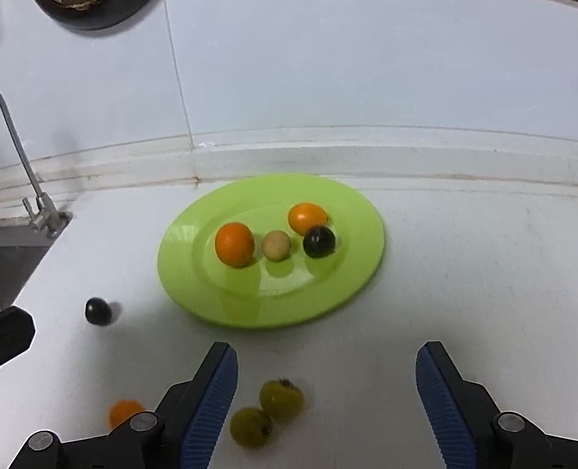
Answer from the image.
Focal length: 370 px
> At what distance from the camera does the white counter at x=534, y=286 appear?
29.2 centimetres
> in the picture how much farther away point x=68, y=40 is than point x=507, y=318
11.8 centimetres
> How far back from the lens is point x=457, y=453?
7.0 centimetres
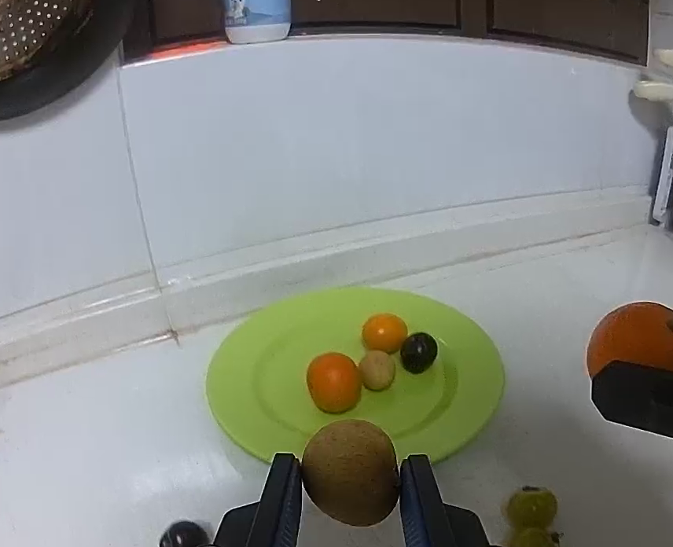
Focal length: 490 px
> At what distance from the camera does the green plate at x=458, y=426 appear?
29.1 centimetres
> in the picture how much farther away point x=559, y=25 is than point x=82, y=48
25.4 centimetres
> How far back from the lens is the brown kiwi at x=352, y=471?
10.7 centimetres
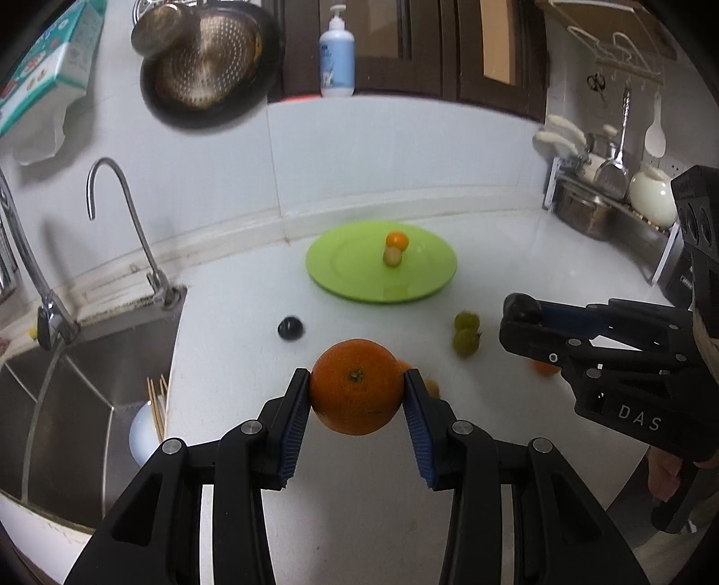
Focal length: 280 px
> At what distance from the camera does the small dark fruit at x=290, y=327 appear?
28.5 centimetres
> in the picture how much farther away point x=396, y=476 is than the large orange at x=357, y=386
9.1 centimetres
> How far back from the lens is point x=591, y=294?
34.4 centimetres
